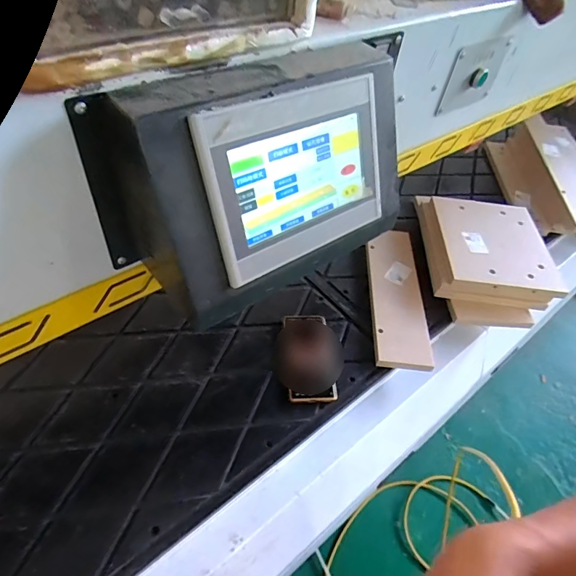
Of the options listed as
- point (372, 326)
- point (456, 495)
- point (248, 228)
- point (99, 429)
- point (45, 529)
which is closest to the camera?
point (248, 228)

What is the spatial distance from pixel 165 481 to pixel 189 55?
20.14 inches

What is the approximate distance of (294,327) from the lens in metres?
0.74

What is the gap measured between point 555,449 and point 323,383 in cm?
137.2

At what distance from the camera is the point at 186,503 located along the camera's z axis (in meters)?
0.55

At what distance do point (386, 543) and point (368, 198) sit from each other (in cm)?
127.4

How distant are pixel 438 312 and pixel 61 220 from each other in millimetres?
676

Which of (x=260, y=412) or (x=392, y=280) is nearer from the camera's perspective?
(x=260, y=412)

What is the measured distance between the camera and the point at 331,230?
0.43 m

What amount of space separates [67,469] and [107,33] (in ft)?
1.73

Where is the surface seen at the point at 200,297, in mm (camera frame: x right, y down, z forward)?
(-77, 9, 368)

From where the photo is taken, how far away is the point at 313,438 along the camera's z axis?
2.089 ft

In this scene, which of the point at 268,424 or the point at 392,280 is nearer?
the point at 268,424

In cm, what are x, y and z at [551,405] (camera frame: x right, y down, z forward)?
(105.8, 47.0, 166.7)

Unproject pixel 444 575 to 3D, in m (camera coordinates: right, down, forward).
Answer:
(0.101, 0.186, 0.268)

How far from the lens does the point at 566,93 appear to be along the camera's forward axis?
968 mm

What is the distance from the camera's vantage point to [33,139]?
1.014ft

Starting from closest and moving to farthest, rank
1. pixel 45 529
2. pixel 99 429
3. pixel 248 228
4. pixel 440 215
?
pixel 248 228
pixel 45 529
pixel 99 429
pixel 440 215

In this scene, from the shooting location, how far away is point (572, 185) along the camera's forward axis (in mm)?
1110

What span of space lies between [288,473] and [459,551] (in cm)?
37.3

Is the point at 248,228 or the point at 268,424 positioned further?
the point at 268,424

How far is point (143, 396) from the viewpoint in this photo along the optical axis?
0.63 meters

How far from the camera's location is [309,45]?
0.40 m
